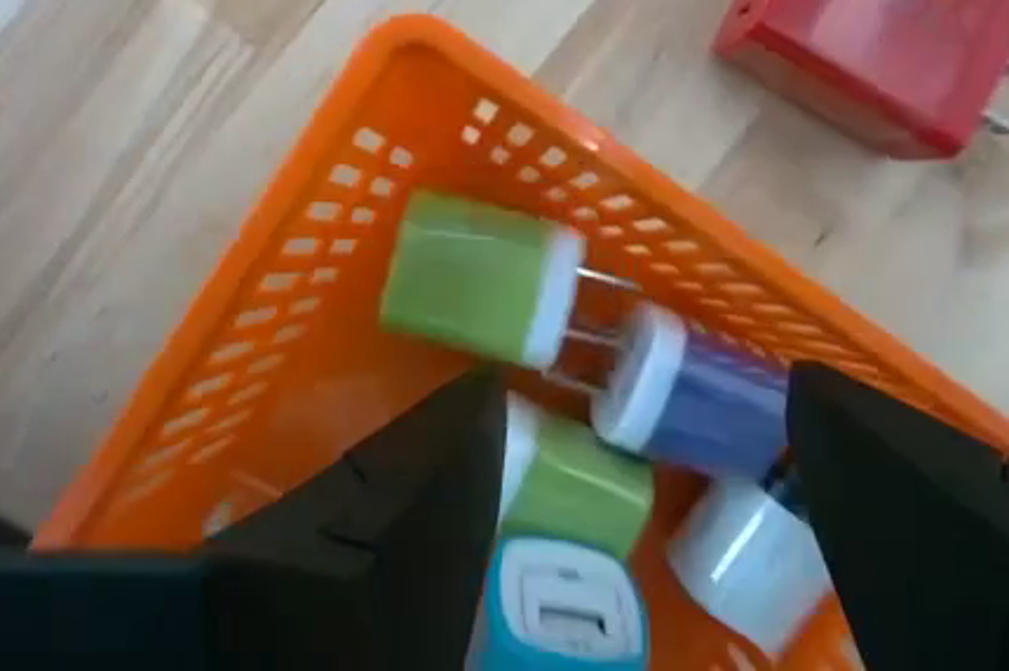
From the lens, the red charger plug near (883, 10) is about 15.4 cm away.
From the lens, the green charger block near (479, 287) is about 14.8 cm away.
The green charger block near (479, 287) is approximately 3.6 cm in width.
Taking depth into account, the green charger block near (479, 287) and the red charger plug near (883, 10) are 9.9 cm apart.
